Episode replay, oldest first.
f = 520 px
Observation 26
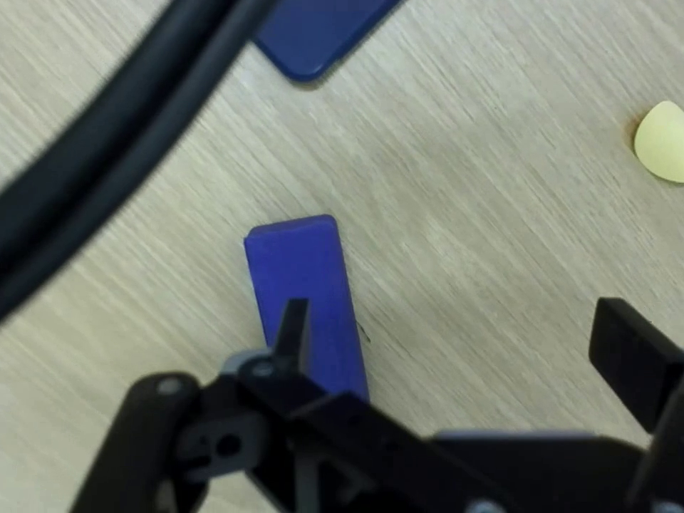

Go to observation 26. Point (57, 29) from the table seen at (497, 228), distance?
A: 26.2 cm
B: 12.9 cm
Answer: A: 26.2 cm
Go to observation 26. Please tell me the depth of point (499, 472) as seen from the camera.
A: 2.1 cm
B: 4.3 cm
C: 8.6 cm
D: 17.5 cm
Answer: C: 8.6 cm
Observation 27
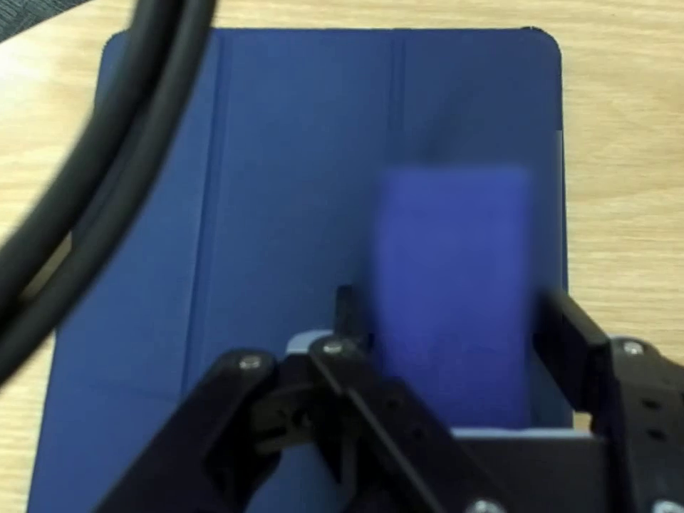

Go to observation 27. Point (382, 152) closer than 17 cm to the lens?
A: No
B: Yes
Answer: A: No
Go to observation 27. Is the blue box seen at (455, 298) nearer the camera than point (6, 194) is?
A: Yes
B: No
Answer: A: Yes
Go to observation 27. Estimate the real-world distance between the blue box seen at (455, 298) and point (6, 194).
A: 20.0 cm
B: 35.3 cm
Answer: A: 20.0 cm
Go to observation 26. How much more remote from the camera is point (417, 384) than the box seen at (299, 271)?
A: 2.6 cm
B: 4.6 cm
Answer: B: 4.6 cm
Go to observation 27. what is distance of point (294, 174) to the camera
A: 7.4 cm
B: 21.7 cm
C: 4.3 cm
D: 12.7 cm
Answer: B: 21.7 cm
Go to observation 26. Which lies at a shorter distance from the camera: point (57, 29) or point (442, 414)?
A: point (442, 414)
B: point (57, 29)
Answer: B: point (57, 29)
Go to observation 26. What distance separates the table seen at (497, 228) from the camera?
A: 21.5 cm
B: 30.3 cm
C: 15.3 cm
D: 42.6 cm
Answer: B: 30.3 cm
